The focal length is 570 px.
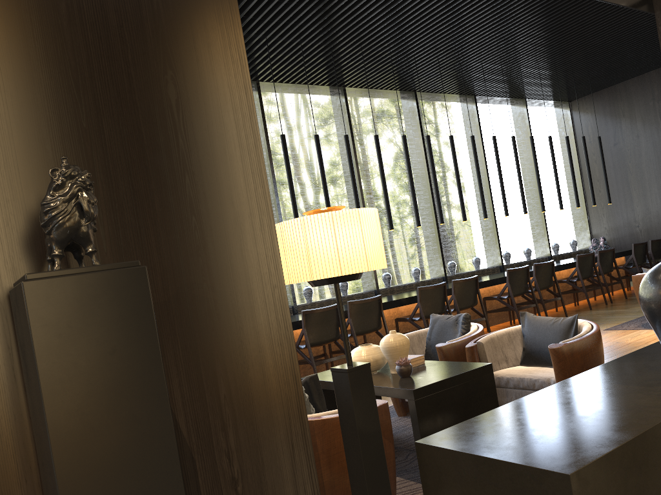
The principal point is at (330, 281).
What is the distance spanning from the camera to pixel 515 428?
187cm

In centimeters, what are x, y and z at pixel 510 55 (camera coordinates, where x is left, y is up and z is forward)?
(-270, 339, 856)

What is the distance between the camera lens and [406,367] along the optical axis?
3.00 m

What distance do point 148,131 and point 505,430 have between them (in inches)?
56.3

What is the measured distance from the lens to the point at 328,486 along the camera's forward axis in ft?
7.37

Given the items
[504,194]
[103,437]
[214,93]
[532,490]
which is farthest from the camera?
[504,194]

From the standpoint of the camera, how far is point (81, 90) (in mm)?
1453

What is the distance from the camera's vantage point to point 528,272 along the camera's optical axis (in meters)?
7.74

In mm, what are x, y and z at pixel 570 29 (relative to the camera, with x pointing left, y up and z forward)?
(-3349, 3506, 7959)

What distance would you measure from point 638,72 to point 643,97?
19.6 inches

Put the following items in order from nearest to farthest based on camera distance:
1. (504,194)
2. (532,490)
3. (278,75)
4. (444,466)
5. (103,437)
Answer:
(103,437)
(532,490)
(444,466)
(278,75)
(504,194)

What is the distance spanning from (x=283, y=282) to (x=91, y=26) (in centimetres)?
86

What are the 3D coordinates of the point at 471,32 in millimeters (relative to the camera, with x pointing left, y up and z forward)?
(-1841, 3252, 7460)

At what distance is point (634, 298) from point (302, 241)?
27.7ft

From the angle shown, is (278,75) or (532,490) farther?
(278,75)

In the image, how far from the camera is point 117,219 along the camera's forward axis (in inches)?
58.1

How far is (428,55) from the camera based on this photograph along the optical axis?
26.1 feet

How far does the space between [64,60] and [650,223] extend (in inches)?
470

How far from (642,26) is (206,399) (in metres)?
9.18

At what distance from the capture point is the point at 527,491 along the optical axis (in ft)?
5.12

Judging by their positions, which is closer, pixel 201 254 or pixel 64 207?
pixel 64 207

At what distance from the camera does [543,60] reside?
9.14 meters
